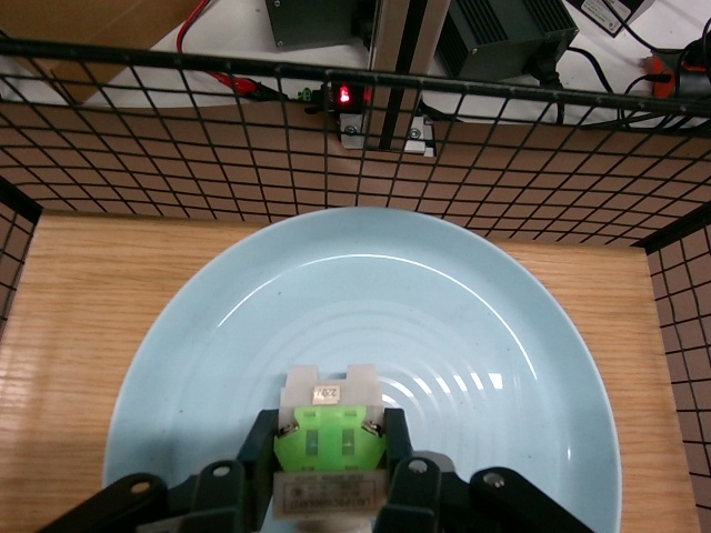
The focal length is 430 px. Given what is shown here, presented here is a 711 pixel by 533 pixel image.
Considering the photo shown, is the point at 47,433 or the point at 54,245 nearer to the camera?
the point at 47,433

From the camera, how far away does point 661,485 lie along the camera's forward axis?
18.2cm

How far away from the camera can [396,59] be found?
29.3cm

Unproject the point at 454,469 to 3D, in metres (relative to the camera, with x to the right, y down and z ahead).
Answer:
(0.036, 0.075, 0.162)

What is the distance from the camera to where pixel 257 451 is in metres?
0.130

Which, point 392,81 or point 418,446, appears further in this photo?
point 418,446

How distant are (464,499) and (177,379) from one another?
116 mm

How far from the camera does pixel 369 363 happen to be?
7.21 inches

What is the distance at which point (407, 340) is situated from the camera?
0.187 metres

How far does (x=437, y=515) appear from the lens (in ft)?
0.300

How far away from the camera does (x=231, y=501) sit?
0.100 meters

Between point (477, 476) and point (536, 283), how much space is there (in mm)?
95

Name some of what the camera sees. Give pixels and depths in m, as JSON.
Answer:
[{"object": "pale blue plate", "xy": [468, 322], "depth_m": 0.190}]

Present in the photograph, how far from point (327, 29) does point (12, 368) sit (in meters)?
0.396

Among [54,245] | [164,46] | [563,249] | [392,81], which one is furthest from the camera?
[164,46]

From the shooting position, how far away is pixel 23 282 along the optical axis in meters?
0.181

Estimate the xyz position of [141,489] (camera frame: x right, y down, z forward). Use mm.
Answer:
(-54, 54, 106)

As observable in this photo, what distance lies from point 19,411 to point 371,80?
17.9 centimetres
